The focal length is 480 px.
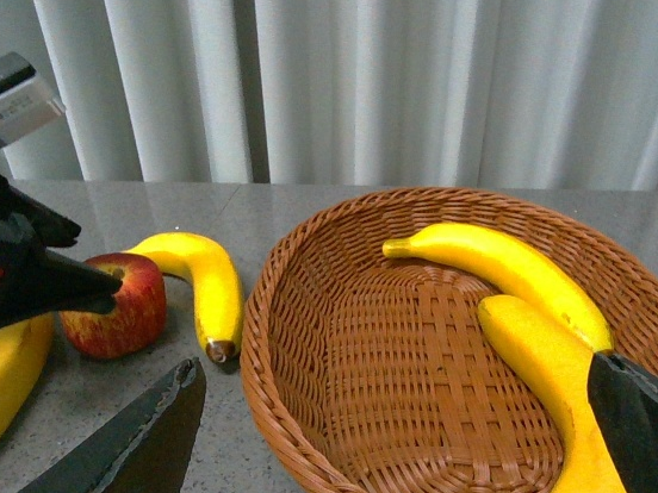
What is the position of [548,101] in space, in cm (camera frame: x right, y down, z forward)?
(27.8, -18.3, 59.4)

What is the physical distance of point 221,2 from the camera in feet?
1.79

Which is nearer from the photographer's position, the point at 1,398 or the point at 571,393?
the point at 571,393

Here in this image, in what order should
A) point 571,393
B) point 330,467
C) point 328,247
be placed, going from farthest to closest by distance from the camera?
point 328,247 → point 571,393 → point 330,467

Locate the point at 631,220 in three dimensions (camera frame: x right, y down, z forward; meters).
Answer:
(0.346, -0.030, 0.529)

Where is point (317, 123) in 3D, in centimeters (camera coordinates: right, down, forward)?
(-1.5, -16.6, 64.7)

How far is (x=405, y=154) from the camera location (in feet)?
2.15

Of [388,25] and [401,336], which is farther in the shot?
[388,25]

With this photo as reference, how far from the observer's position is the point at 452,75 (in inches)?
22.89

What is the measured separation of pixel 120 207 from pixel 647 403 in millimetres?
590

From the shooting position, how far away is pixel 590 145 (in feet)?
2.04

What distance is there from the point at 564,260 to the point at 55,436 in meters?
0.37

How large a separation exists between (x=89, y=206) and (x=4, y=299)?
353 millimetres

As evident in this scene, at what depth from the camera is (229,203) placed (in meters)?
0.59

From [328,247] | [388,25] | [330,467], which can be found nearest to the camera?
[330,467]

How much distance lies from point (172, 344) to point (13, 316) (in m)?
0.11

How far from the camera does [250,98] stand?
611mm

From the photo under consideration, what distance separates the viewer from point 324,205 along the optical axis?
57.7 cm

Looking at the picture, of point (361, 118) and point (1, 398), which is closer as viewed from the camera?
point (1, 398)

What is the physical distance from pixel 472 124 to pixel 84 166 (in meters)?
0.52

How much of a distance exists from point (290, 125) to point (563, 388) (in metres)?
0.47

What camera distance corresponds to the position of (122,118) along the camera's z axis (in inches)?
25.89

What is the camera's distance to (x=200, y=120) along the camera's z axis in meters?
0.66
